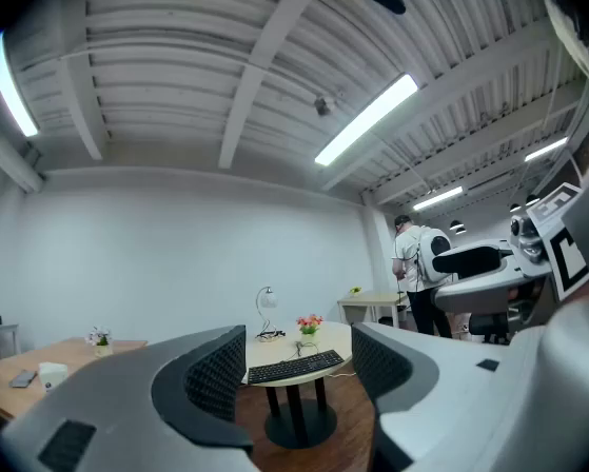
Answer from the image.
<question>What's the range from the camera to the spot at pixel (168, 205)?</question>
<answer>~1.57 m.</answer>
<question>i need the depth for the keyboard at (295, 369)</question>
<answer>~0.57 m.</answer>
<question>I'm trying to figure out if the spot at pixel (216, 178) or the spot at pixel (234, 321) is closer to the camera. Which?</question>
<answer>The spot at pixel (234, 321).</answer>
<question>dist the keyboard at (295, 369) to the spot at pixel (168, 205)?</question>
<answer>~2.01 m.</answer>
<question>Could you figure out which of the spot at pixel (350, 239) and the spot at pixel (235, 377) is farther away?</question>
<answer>The spot at pixel (350, 239).</answer>
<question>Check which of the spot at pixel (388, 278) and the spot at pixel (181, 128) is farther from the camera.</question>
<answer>The spot at pixel (388, 278).</answer>
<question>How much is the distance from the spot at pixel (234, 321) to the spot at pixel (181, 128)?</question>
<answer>~2.36 m.</answer>
